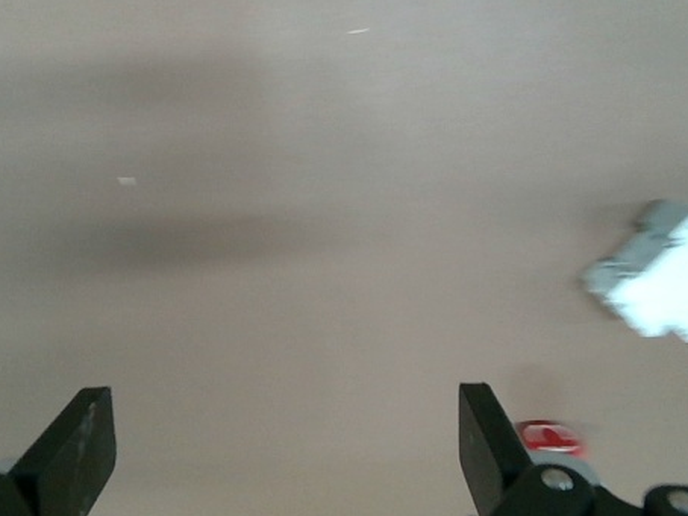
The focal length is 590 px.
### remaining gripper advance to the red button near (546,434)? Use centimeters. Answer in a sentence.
Counting only the direction the gripper points, the red button near (546,434) is ahead of the jaw tips by 21.6 cm.

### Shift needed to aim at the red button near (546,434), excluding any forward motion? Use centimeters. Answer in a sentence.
In the wrist camera view, aligning the jaws with the red button near (546,434) takes a move of 16.3 cm to the right and 13.8 cm down.

